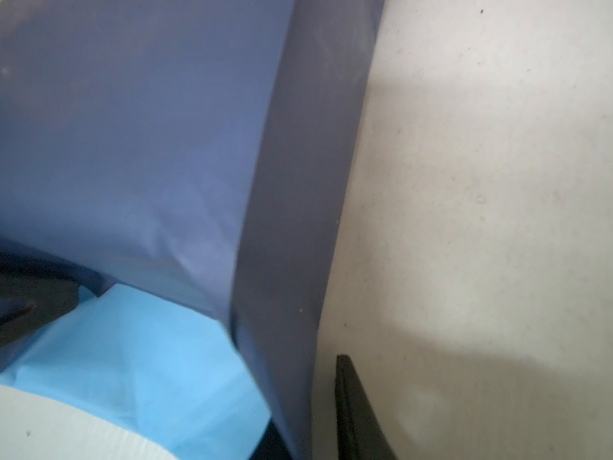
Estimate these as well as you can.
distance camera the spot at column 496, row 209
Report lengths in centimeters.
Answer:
Close to 9.3 cm.
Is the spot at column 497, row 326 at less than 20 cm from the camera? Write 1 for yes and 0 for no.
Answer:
1
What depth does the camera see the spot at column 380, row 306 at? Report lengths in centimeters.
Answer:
9.9 cm or so.
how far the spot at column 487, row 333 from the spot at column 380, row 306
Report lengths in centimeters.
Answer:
About 3.6 cm.
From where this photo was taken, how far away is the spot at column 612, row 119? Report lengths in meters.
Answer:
Around 0.087 m.
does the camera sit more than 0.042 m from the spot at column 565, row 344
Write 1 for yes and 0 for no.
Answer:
1
